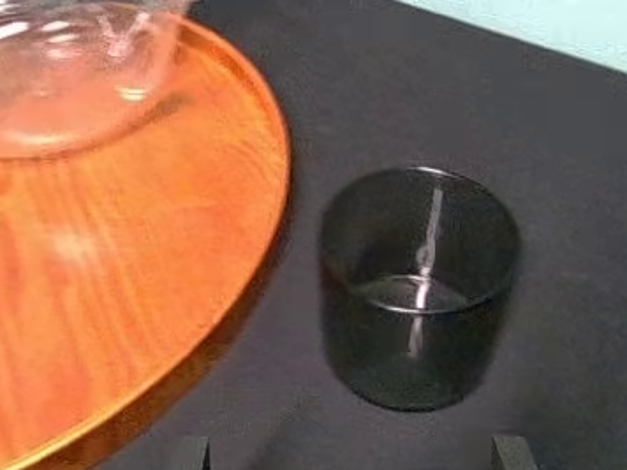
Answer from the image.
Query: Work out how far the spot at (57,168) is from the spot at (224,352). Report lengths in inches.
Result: 6 inches
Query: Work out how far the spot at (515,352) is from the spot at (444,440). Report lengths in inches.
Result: 2 inches
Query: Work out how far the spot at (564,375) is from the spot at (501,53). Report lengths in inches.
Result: 9 inches
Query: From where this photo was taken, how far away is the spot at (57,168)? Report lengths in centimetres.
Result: 34 centimetres
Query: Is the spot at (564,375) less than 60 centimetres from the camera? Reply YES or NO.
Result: YES
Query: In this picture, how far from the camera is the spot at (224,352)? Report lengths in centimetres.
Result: 26 centimetres
